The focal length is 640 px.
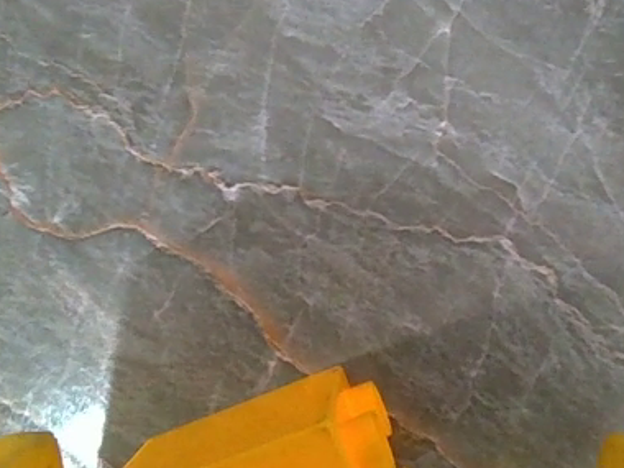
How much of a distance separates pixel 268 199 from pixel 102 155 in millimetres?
32

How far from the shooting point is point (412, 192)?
0.113 metres

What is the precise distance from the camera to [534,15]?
0.111m

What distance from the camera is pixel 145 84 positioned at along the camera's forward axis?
4.60 inches

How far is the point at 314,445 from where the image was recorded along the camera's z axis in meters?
0.085

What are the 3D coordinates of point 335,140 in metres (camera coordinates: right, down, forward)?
(0.004, -0.017, 0.114)

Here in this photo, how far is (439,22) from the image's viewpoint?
0.112 meters

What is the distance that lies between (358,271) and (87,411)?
0.056 meters

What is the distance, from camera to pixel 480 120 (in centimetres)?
11.2

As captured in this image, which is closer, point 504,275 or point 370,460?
point 370,460

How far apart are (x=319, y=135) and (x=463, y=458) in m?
0.063

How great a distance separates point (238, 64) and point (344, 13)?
2.1cm

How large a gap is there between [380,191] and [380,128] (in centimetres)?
1.1

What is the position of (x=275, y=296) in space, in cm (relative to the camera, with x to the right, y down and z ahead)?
(-0.7, 1.1, 11.6)

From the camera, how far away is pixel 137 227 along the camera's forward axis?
11.8cm

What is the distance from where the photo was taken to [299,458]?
8.5 centimetres

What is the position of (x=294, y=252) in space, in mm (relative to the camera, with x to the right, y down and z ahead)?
(-3, 3, 115)

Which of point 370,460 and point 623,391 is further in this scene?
point 623,391

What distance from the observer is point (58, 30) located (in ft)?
0.387

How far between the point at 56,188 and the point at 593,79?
0.098 m

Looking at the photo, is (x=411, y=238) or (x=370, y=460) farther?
(x=411, y=238)
